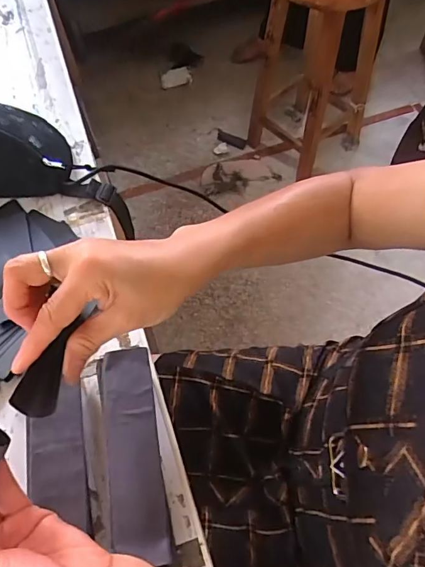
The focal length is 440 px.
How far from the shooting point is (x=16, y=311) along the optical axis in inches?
11.29

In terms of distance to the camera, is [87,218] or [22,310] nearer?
[22,310]

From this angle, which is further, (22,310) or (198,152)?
(198,152)

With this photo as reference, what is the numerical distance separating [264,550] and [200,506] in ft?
0.296

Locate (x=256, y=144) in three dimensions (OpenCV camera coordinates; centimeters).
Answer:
(16.0, -51.4, 159.2)

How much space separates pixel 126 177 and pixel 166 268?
127.8cm

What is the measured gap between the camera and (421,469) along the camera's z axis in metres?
0.267

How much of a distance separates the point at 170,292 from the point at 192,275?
2.2 centimetres

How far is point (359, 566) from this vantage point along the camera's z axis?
0.381m

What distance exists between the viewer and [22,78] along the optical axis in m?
0.664

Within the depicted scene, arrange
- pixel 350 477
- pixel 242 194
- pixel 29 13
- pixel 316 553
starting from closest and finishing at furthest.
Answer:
pixel 350 477 → pixel 316 553 → pixel 29 13 → pixel 242 194

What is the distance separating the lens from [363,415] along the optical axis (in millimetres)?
336

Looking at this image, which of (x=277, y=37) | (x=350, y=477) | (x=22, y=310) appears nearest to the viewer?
(x=22, y=310)

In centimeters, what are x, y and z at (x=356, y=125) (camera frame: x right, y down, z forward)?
(49.4, -54.5, 149.3)

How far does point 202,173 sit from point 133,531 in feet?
4.377

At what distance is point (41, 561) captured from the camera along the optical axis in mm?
256

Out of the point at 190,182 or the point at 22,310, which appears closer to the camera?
the point at 22,310

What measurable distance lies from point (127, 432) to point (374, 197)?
31.0 centimetres

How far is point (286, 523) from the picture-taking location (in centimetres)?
53.1

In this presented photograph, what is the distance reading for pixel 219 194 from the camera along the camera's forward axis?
1449mm

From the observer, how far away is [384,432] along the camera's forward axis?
31.0 centimetres

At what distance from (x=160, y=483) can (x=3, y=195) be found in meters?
0.410

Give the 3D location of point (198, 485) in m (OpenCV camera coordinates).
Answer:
(-0.019, 0.257, 0.564)
